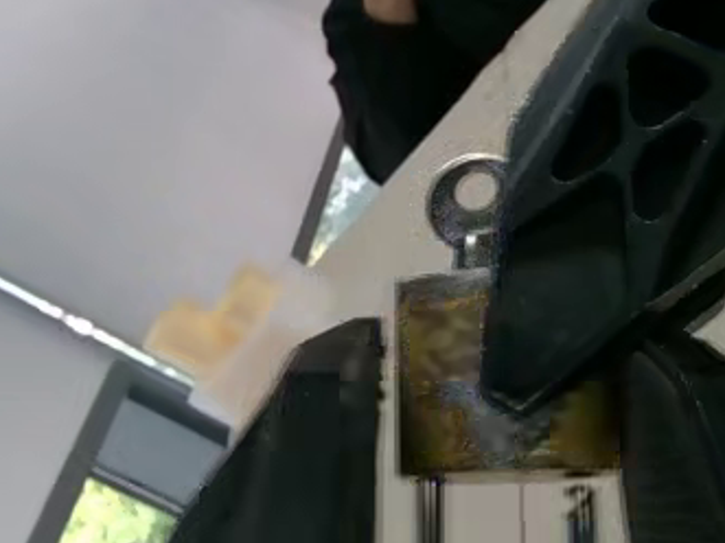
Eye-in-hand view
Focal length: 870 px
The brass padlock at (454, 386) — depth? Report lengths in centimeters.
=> 10cm
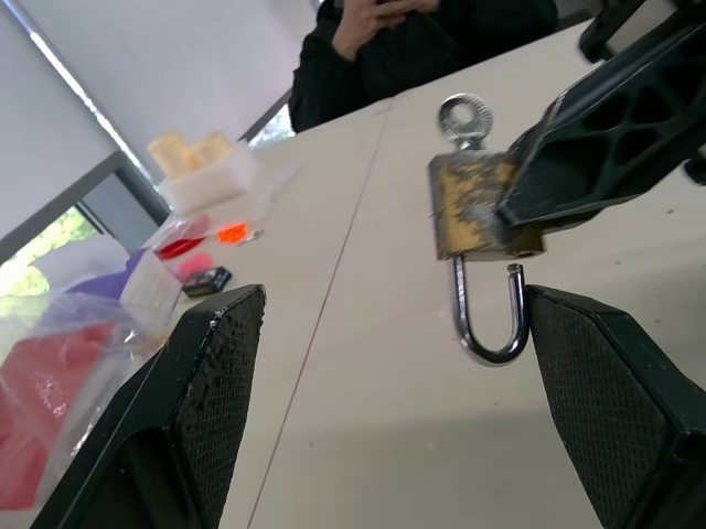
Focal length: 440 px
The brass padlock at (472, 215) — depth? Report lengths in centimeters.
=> 10cm
